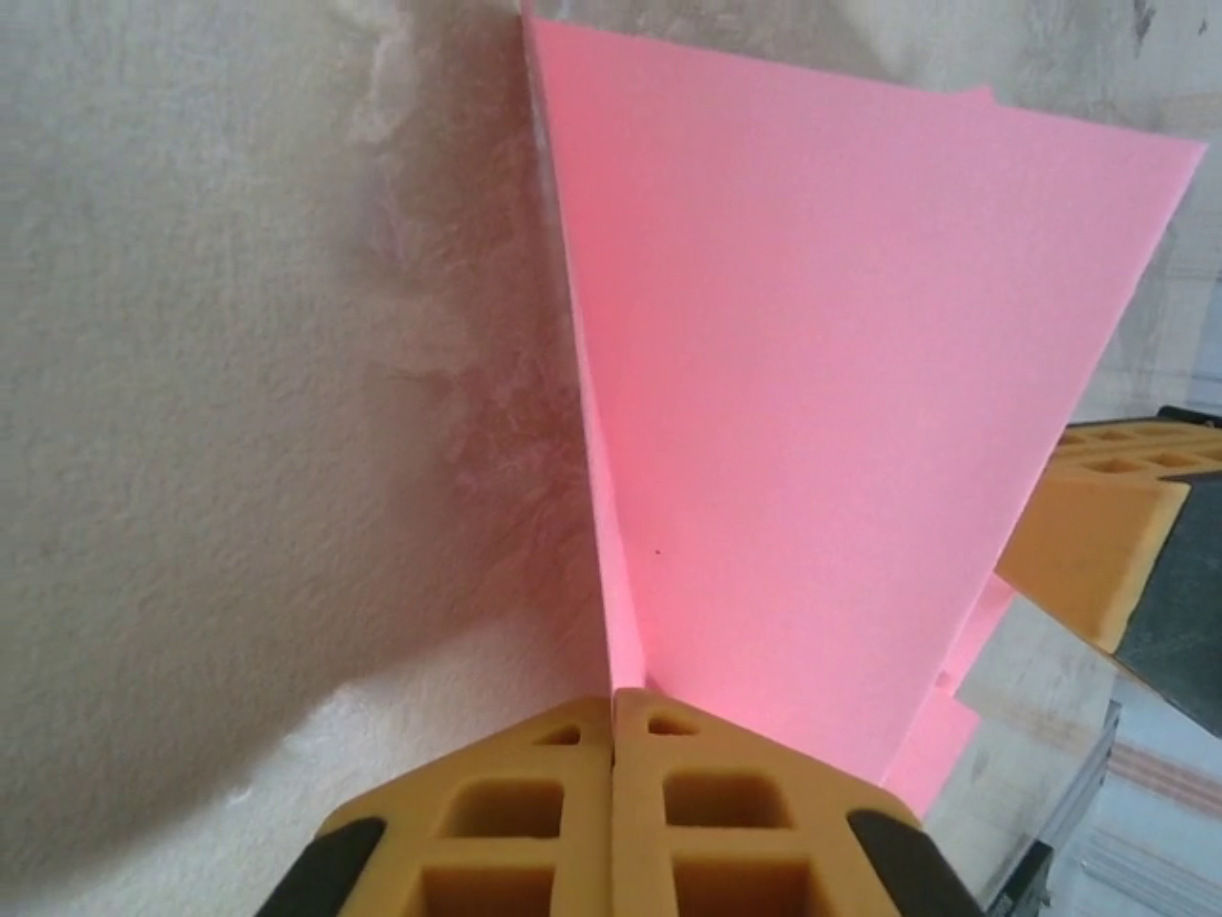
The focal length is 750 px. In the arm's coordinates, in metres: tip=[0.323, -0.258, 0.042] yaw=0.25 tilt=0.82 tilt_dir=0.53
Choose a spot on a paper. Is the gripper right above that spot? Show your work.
Paper: at (923, 300)
Going straight down, the gripper lands at: (483, 651)
Error right in the picture ≈ 0.045 m
Error up in the picture ≈ 0.051 m
Picture right, in the arm's axes = (cos(yaw), sin(yaw)) = (cos(0.25), sin(0.25)) = (0.969, 0.247)
Picture up, in the arm's axes = (-sin(yaw), cos(yaw)) = (-0.247, 0.969)
Move = error right * picture right + error up * picture up = 0.045 * (0.969, 0.247) + 0.051 * (-0.247, 0.969) = (0.031, 0.061) m
Target = tip + move = (0.323, -0.258) + (0.031, 0.061) = (0.354, -0.197) m
Distance to move = sqrt(0.031^2 + 0.061^2) = 0.068 m
Lined up (within 0.02 m)? 0.068 >= 0.02, so no
